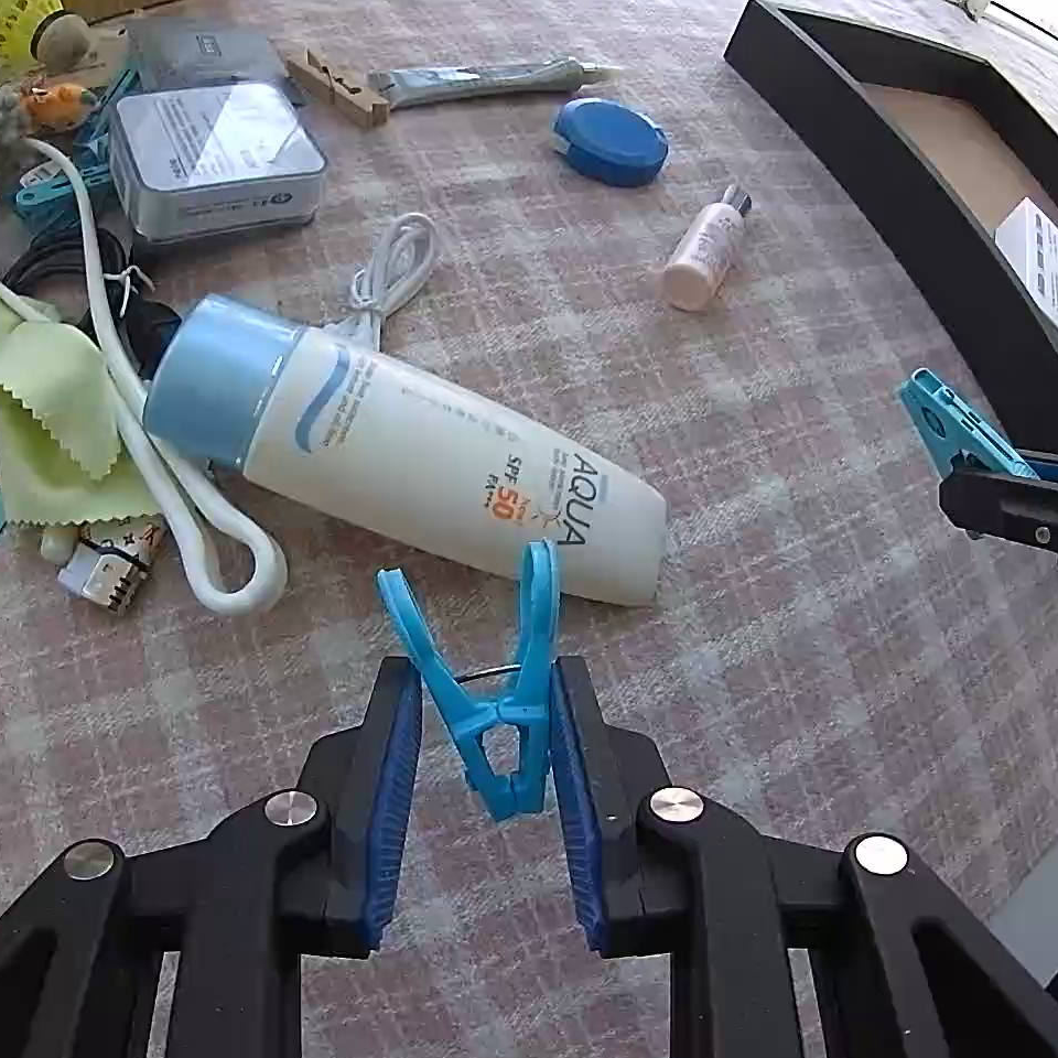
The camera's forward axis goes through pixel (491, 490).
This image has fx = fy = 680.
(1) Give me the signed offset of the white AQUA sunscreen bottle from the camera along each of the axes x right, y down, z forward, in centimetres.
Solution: -1.8, -1.3, 15.9
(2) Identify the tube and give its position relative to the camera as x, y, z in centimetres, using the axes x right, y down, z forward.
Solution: -0.1, -18.5, 25.7
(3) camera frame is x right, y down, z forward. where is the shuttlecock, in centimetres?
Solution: -20.5, -21.4, 18.3
